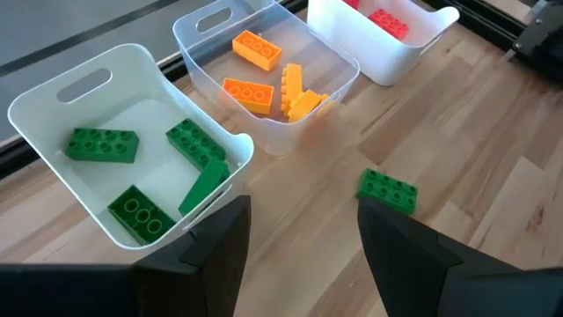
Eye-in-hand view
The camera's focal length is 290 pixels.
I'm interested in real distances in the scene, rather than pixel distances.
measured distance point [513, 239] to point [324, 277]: 23.9 centimeters
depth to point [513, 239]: 33.8 centimeters
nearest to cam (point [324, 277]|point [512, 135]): Point [324, 277]
